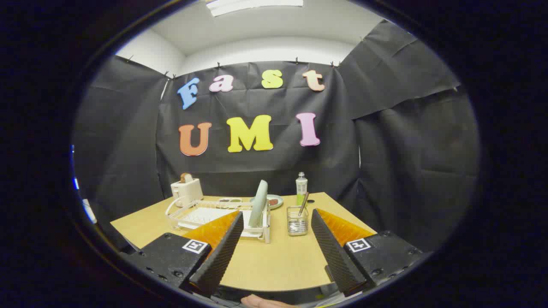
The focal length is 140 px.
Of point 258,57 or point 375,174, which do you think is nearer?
point 375,174

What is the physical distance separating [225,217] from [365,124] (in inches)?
44.85

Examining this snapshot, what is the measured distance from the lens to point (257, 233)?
395 millimetres

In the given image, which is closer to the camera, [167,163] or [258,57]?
[167,163]

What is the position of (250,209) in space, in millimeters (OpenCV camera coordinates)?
(-140, 303, 643)

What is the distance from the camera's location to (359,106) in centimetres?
91.2

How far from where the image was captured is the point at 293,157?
1.025 meters

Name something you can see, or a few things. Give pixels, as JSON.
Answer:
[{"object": "small clear basket", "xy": [297, 221]}, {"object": "counter", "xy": [274, 261]}, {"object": "white wire dish rack", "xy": [201, 216]}]

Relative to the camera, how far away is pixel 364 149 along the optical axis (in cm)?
94.4

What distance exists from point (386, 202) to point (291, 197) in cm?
68.4

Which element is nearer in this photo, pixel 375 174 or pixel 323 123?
pixel 375 174

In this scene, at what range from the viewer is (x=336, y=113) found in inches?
40.86

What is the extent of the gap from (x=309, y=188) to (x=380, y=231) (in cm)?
73.1

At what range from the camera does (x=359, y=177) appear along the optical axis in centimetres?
99.4

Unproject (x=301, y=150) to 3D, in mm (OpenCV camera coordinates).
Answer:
(175, -56, 1028)

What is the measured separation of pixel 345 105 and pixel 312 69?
1.688ft

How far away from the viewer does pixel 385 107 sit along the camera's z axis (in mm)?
638

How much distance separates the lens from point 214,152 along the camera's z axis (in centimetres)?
98.9
